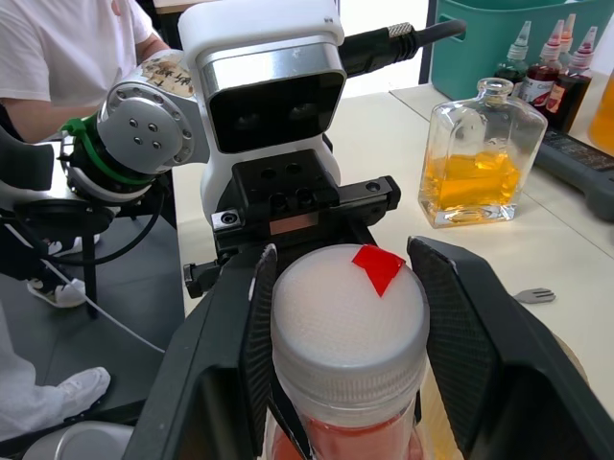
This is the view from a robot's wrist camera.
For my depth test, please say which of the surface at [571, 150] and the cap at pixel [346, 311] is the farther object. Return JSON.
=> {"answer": "surface at [571, 150]"}
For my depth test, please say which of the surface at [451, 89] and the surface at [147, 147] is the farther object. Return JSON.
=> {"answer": "surface at [451, 89]"}
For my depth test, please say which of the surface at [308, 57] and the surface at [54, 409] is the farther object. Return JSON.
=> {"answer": "surface at [54, 409]"}
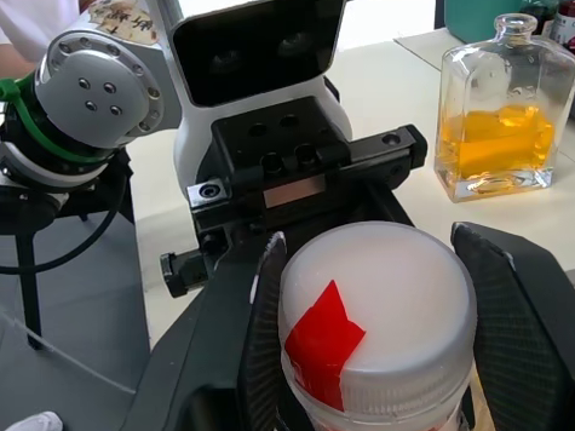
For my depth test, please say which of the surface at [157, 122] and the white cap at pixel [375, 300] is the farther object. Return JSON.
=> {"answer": "surface at [157, 122]"}
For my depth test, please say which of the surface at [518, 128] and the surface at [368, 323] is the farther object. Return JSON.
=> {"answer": "surface at [518, 128]"}
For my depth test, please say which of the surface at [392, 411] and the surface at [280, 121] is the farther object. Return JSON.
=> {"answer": "surface at [280, 121]"}
